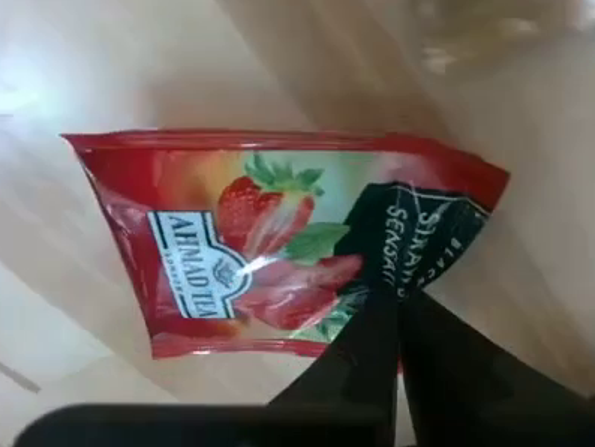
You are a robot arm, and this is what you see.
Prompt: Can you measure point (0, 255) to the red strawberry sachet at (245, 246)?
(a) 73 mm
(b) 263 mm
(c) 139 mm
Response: a

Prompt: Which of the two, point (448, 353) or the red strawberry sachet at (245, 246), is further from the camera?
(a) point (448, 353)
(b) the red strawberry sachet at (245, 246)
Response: b

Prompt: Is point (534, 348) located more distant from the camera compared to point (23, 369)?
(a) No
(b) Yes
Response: a

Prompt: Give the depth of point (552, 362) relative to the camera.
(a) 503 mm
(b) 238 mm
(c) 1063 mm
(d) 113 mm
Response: d

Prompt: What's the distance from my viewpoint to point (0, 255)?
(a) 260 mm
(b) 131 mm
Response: b

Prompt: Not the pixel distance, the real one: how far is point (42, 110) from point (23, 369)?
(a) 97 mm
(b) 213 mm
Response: a

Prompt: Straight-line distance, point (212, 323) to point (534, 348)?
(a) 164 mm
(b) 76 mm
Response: b

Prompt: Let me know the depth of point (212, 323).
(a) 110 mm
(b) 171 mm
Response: a

